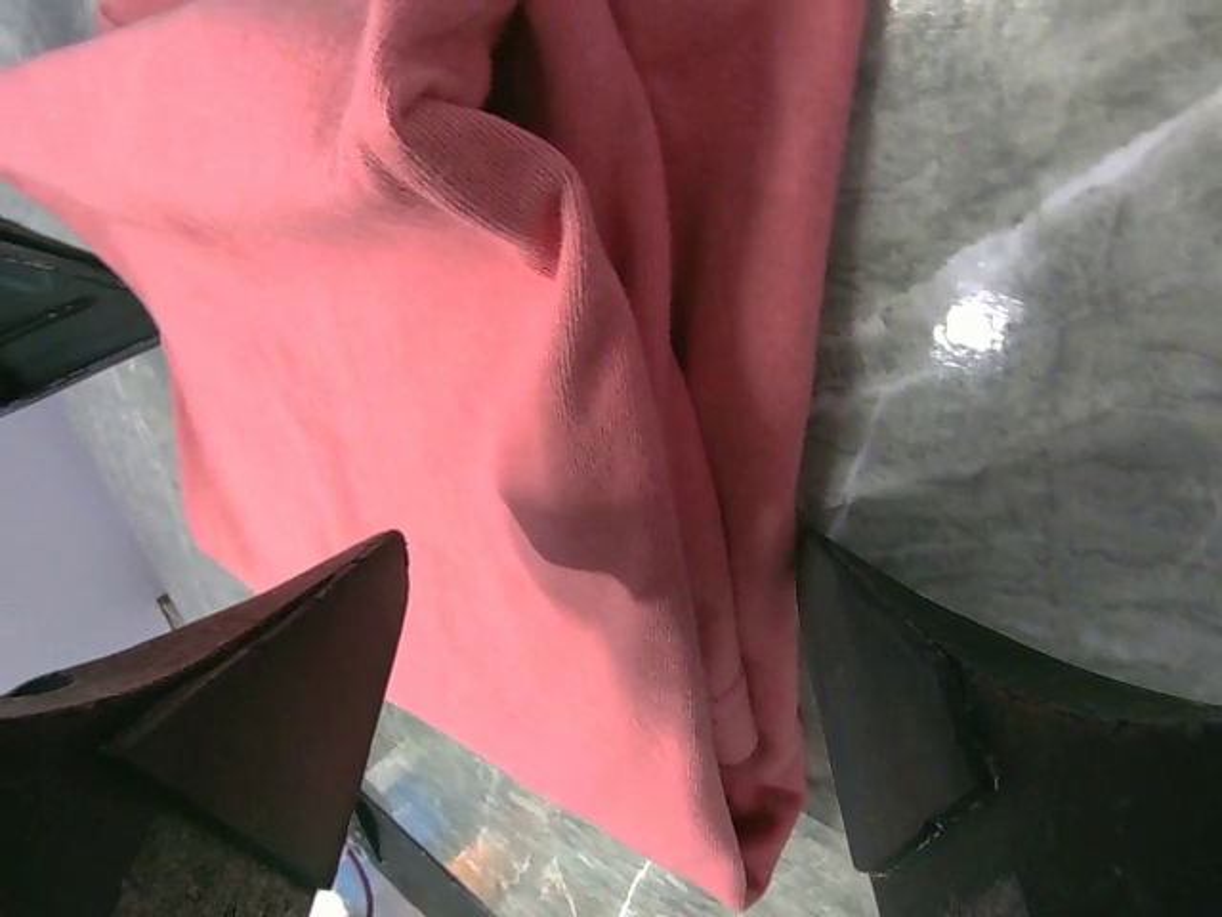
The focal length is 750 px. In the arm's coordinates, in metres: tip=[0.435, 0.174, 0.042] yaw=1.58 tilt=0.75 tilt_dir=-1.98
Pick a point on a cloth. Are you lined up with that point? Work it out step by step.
Cloth: at (472, 262)
Where the gripper would land if lowered straight down: (599, 548)
Offset right in the picture ~ -0.026 m
Offset up in the picture ~ 0.053 m
Picture right, in the arm's axes = (cos(yaw), sin(yaw)) = (cos(1.58), sin(1.58)) = (-0.009, 1.000)
Picture up, in the arm's axes = (-sin(yaw), cos(yaw)) = (-1.000, -0.009)
Move = offset right * picture right + offset up * picture up = -0.026 * (-0.009, 1.000) + 0.053 * (-1.000, -0.009) = (-0.053, -0.026) m
Goal = tip + move = (0.435, 0.174) + (-0.053, -0.026) = (0.382, 0.148) m
Length of the move = sqrt((-0.053)**2 + (-0.026)**2) = 0.059 m
Lined up (within 0.02 m)? 0.059 >= 0.02, so no
